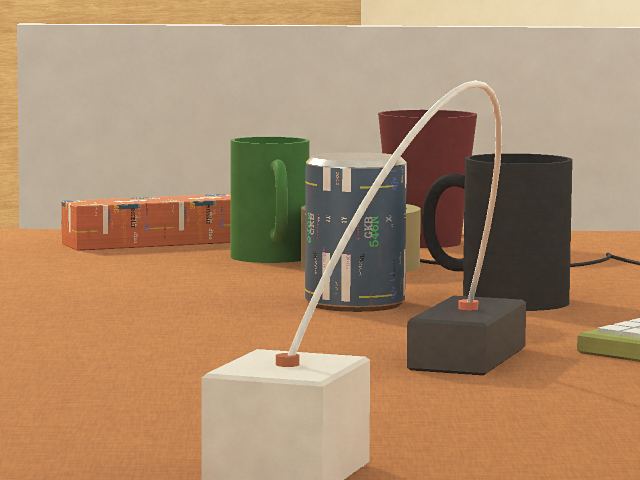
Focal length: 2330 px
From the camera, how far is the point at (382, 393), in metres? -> 1.40
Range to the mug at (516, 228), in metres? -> 1.70
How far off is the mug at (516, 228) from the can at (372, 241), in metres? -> 0.11
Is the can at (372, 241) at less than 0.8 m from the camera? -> no
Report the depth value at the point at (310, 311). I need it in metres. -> 1.18
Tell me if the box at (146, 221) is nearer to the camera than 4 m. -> yes
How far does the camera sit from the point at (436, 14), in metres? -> 5.95
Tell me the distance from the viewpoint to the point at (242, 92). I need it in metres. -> 2.42
